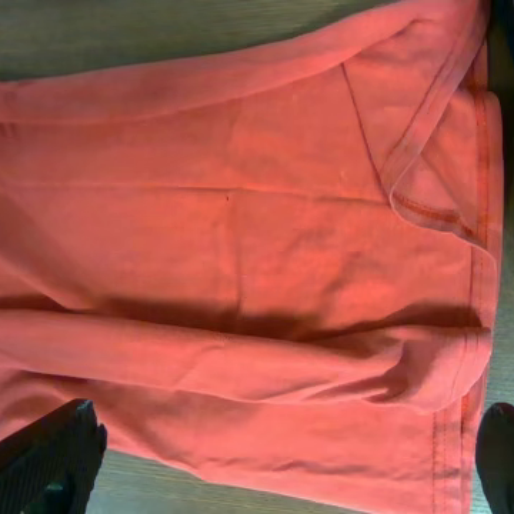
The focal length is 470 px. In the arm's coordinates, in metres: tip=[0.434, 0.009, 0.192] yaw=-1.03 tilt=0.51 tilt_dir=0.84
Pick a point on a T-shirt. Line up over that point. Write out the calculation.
T-shirt: at (176, 240)
Where the gripper would land: (340, 330)
Offset right in the picture ≈ -0.110 m
Offset up in the picture ≈ 0.057 m
Picture right, in the arm's axes = (cos(yaw), sin(yaw)) = (cos(-1.03), sin(-1.03)) = (0.515, -0.857)
Picture up, in the arm's axes = (-sin(yaw), cos(yaw)) = (0.857, 0.515)
Move = offset right * picture right + offset up * picture up = -0.110 * (0.515, -0.857) + 0.057 * (0.857, 0.515) = (-0.008, 0.124) m
Target = tip + move = (0.434, 0.009) + (-0.008, 0.124) = (0.426, 0.133) m
Length of the move = sqrt((-0.008)^2 + 0.124^2) = 0.124 m
Lined up before the move (within 0.02 m)? 0.124 >= 0.02, so no
